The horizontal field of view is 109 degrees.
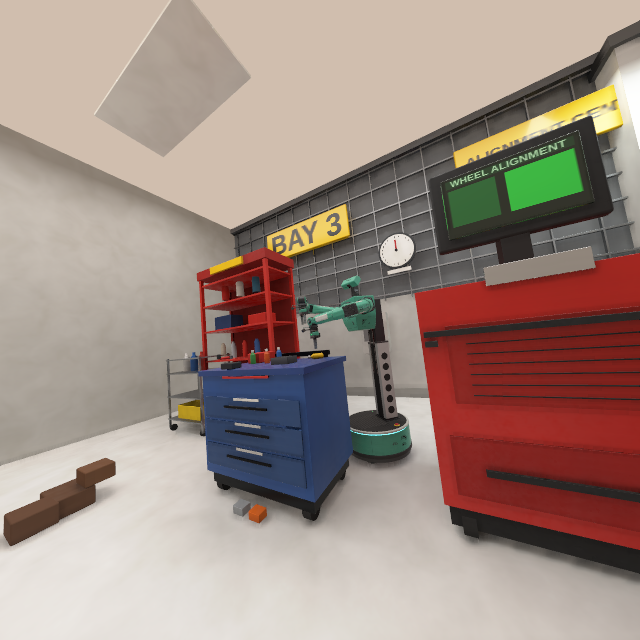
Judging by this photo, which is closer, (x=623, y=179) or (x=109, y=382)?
(x=623, y=179)

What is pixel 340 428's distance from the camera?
161.3 centimetres

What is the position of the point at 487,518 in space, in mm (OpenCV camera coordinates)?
(800, 948, 1075)

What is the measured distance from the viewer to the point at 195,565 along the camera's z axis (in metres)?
1.115

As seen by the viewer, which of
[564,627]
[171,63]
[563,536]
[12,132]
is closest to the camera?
[564,627]

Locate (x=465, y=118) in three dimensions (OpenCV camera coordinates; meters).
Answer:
(2.138, -2.961, 3.307)

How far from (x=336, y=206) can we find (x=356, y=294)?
2970 mm

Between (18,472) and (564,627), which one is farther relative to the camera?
(18,472)

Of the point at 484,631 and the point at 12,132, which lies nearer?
the point at 484,631

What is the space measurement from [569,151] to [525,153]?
0.542 ft

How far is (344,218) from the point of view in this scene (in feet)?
13.336

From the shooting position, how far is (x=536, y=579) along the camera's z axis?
0.907 metres

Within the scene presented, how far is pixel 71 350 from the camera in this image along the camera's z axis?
10.360 feet

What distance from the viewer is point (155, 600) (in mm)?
973

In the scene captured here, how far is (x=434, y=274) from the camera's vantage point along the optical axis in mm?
3551

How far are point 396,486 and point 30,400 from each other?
14.148 feet

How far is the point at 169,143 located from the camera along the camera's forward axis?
3.108m

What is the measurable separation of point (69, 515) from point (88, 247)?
359.4cm

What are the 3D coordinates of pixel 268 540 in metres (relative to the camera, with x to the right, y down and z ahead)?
(-0.278, 1.191, 1.216)

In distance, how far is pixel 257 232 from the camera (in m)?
5.470

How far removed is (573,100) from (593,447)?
167.50 inches

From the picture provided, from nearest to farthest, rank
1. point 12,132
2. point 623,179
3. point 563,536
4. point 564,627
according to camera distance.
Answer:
point 564,627
point 563,536
point 623,179
point 12,132

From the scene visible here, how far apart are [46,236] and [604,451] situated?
5.607 m
